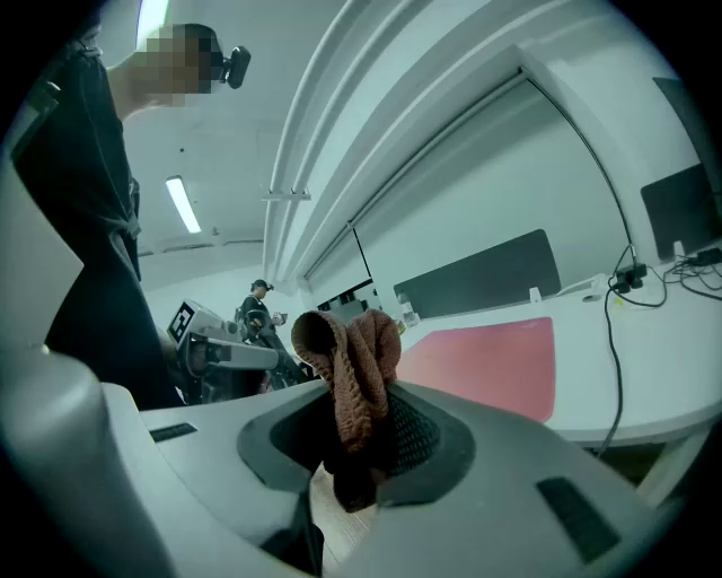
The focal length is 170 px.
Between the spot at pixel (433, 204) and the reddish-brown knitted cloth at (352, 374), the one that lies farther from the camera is the spot at pixel (433, 204).
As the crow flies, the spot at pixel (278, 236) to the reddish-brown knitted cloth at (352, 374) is 223.4 cm.
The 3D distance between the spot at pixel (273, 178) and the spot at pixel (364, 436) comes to 154.3 cm.
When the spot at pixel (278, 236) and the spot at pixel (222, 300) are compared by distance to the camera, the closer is the spot at pixel (278, 236).
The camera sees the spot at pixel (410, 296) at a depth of 96.3 cm.
